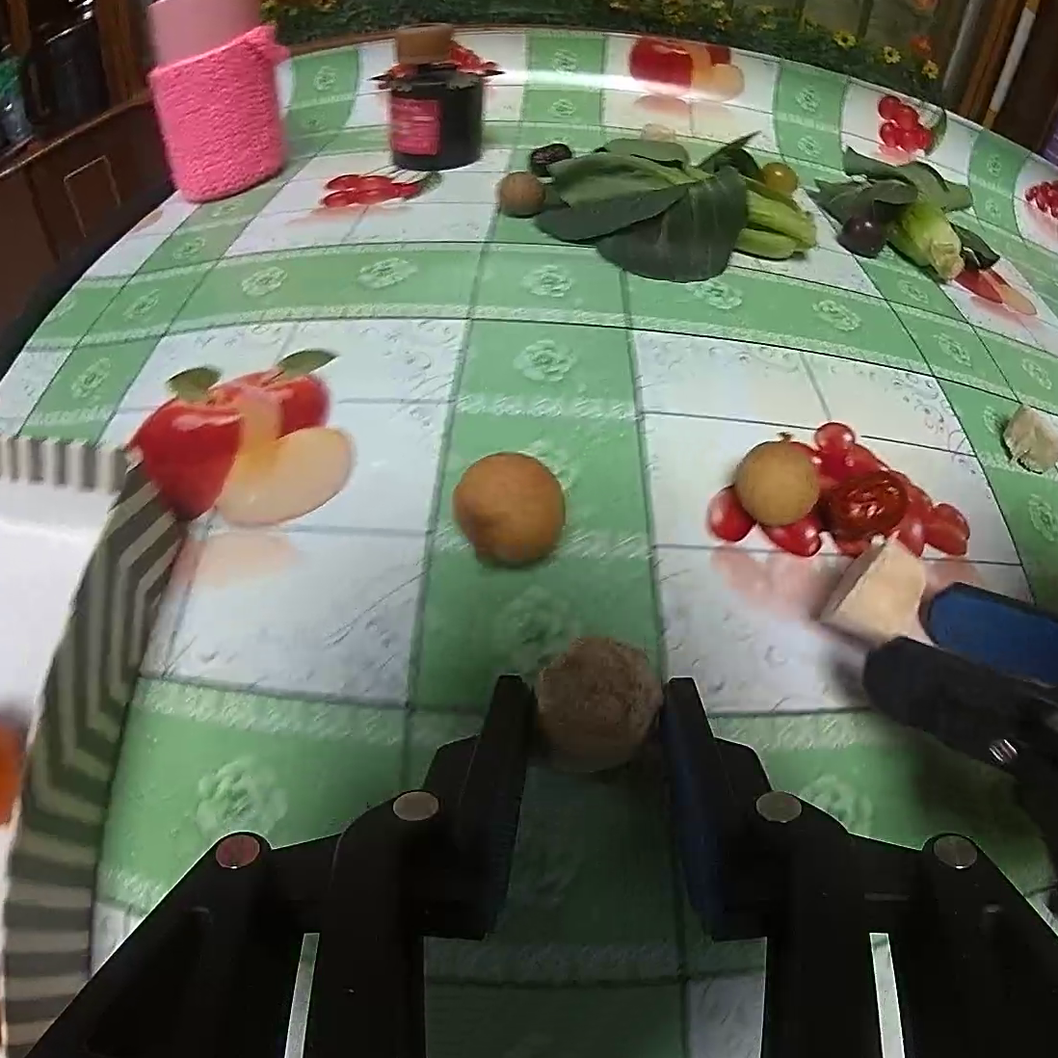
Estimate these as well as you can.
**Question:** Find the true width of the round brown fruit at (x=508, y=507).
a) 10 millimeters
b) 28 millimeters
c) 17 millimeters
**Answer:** b)

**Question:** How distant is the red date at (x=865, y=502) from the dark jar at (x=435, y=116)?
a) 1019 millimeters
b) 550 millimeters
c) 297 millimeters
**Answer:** c)

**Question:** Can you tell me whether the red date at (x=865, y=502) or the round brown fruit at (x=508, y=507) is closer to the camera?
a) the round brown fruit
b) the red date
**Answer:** a)

